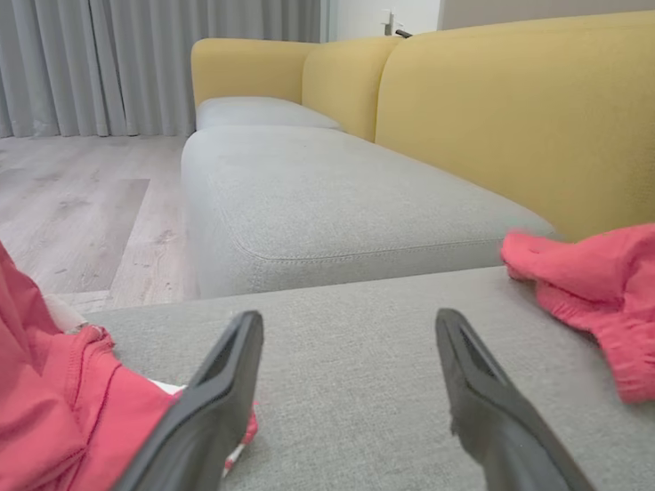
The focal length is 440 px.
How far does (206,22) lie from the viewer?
10.605ft

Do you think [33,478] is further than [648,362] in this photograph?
No

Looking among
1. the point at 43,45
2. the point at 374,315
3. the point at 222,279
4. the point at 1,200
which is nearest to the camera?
the point at 374,315

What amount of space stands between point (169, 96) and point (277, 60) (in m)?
1.124

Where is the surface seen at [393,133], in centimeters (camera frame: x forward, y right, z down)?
(147.6, 22.4, -36.7)

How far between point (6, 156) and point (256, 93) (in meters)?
1.467

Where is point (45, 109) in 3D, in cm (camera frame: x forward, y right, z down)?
(315.4, -194.4, -93.5)

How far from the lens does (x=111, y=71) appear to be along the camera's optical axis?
3182 millimetres

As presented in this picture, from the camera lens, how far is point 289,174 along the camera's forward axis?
0.812m

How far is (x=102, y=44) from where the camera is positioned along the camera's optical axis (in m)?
3.110

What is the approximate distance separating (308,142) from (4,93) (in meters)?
2.977

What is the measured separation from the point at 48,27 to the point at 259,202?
10.386 feet

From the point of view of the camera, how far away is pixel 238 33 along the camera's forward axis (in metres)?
3.309

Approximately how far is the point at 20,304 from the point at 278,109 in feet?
6.300

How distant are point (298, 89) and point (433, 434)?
2665mm

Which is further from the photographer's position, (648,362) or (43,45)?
(43,45)

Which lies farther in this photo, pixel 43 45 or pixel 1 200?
pixel 43 45

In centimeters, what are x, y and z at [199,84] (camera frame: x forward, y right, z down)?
(269.1, -74.4, -94.5)

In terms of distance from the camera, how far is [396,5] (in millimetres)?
2113

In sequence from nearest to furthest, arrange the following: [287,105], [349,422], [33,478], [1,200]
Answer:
[33,478], [349,422], [1,200], [287,105]

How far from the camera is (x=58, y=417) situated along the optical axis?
0.184m

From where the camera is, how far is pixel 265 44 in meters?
2.676

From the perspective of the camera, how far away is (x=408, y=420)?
22.2 centimetres
